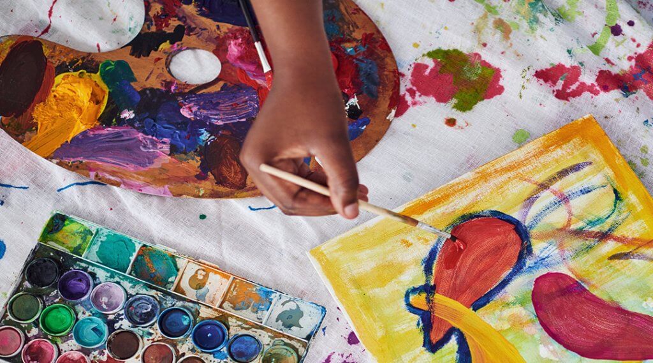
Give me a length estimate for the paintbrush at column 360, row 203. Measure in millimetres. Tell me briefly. About 165mm.
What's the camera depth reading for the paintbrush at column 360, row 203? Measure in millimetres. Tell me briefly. About 579mm.
